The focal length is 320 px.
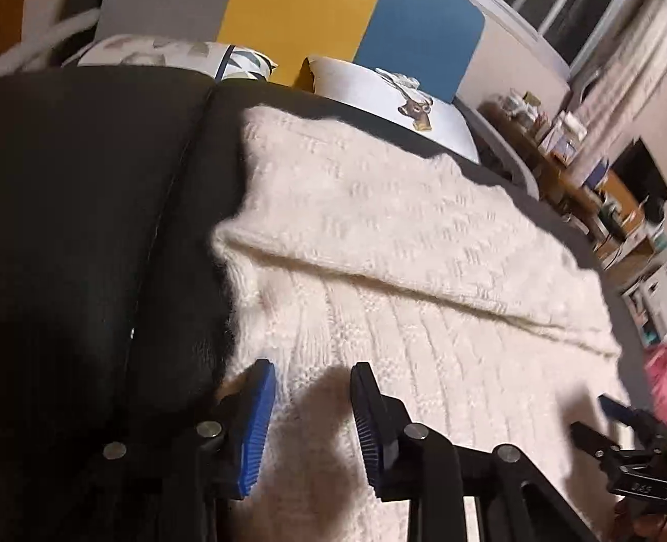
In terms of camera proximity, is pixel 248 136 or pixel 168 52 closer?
pixel 248 136

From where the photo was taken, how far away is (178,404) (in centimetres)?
10.1

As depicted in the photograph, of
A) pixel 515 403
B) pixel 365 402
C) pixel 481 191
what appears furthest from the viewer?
pixel 481 191

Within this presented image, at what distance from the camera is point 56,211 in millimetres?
122

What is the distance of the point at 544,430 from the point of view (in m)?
0.154

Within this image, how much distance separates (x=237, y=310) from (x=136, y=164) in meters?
0.129

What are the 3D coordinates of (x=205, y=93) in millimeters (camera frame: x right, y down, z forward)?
(-117, -170, 247)

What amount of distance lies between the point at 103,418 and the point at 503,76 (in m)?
1.556

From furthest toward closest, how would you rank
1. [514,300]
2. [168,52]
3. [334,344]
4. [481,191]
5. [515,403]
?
[168,52] → [481,191] → [514,300] → [515,403] → [334,344]

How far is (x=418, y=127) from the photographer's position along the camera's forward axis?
0.676 m

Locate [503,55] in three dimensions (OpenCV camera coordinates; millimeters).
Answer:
(734, -916, 960)

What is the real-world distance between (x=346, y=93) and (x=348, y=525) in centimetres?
73.6

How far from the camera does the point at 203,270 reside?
0.452ft

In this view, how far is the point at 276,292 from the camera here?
128 mm

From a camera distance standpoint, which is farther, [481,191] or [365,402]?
[481,191]

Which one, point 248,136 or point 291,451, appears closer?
point 291,451

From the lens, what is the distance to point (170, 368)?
0.354ft

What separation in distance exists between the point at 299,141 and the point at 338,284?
0.347 feet

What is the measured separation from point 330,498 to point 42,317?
0.460 ft

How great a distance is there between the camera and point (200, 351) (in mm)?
116

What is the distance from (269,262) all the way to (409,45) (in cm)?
90.6

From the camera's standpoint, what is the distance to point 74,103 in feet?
0.572

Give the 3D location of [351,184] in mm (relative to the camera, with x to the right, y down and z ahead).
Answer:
(11, -53, 187)
